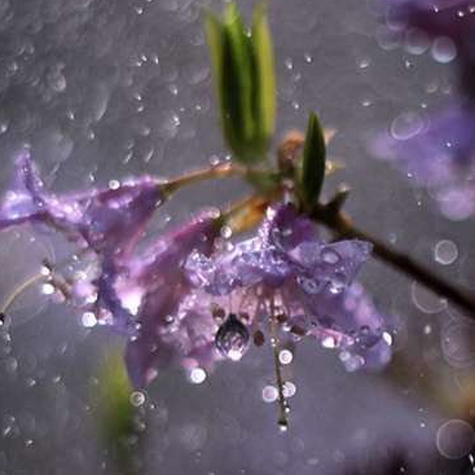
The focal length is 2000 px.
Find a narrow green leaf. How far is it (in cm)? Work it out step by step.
Location: (240, 86)
Edges: (232, 1), (246, 162)
Size in pixels = √((246 - 232)² + (162 - 1)²) = 162 px
Real size ≈ 1.9 cm
Depth = focal length × real size / size in pixels = 2000 × 1.9 / 162 = 23.5 cm
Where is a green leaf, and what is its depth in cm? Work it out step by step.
Location: (243, 80)
Edges: (233, 1), (254, 162)
Size in pixels = √((254 - 233)² + (162 - 1)²) = 162 px
Real size ≈ 1.9 cm
Depth = focal length × real size / size in pixels = 2000 × 1.9 / 162 = 23.5 cm
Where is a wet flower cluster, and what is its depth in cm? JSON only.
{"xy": [198, 277], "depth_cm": 21.5}
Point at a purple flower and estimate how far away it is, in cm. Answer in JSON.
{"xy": [71, 211], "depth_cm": 22.1}
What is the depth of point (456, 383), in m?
0.269
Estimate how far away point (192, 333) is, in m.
0.221
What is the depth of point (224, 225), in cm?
22.4
